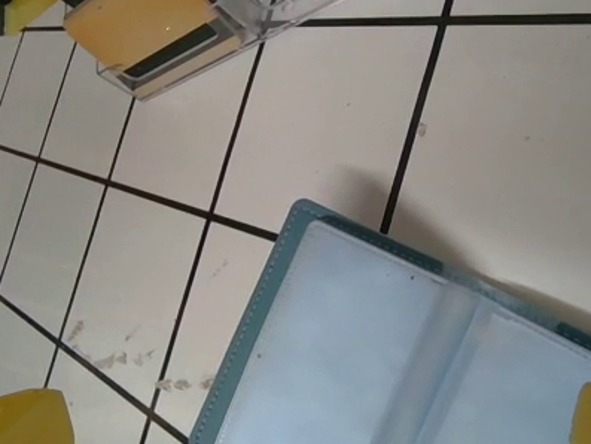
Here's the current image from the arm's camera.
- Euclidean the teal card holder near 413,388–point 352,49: 14.2 cm
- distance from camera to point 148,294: 30.9 cm
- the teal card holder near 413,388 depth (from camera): 19.2 cm
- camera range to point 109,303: 33.0 cm
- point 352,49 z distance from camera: 25.1 cm
